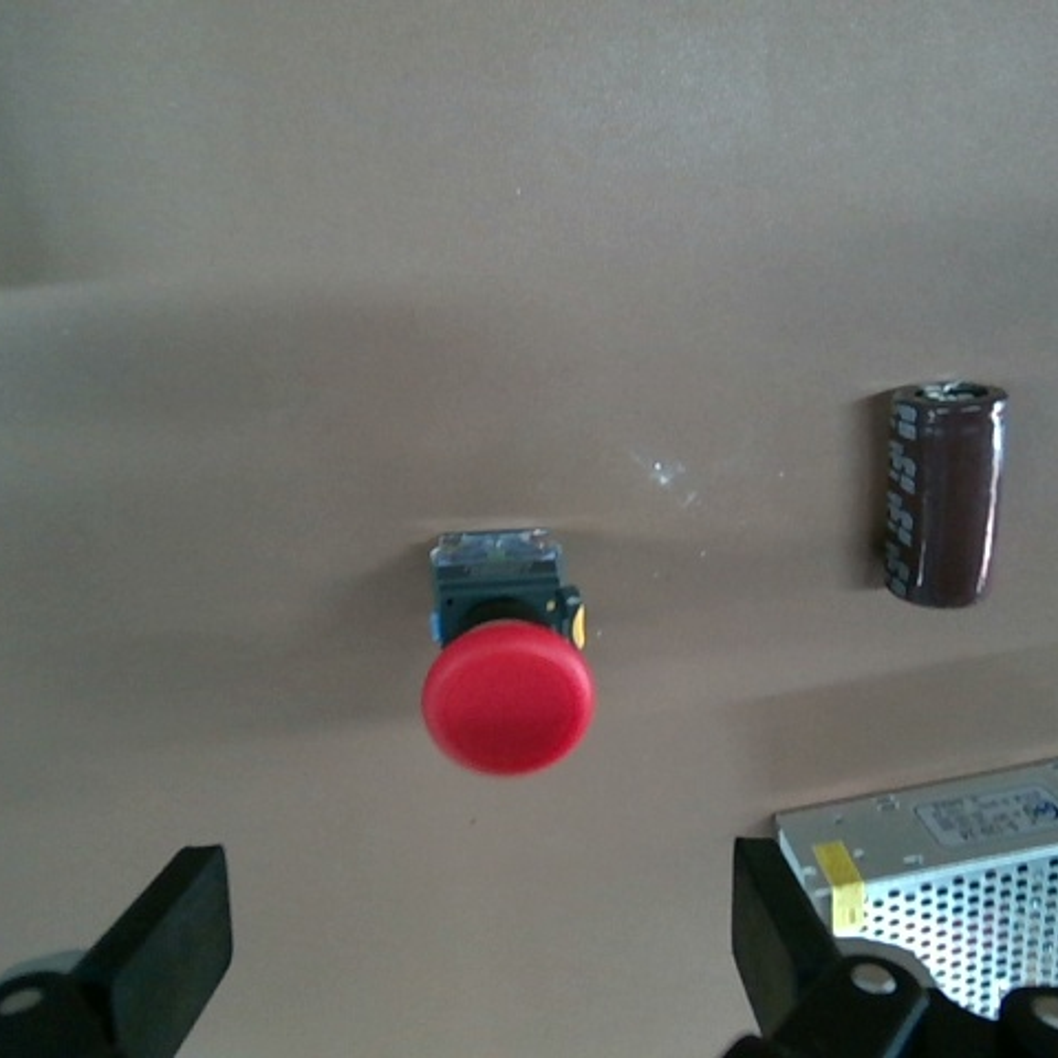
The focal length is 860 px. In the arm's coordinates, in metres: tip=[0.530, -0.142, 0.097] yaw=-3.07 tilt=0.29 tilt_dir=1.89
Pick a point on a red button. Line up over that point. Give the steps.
Red button: pixel (508, 695)
Spot straight below the gripper: (483, 761)
Offset right in the image ~ 0.006 m
Offset up in the image ~ 0.017 m
Image right, in the arm's axes = (cos(yaw), sin(yaw)) = (cos(-3.07), sin(-3.07)) = (-0.997, -0.072)
Image up, in the arm's axes = (-sin(yaw), cos(yaw)) = (0.072, -0.997)
Move = offset right * image right + offset up * image up = 0.006 * (-0.997, -0.072) + 0.017 * (0.072, -0.997) = (-0.005, -0.017) m
New position = tip + move = (0.530, -0.142) + (-0.005, -0.017) = (0.525, -0.159) m
Length of the move = sqrt((-0.005)**2 + (-0.017)**2) = 0.018 m
Lined up to begin with (within 0.02 m)? 0.018 < 0.02, so yes
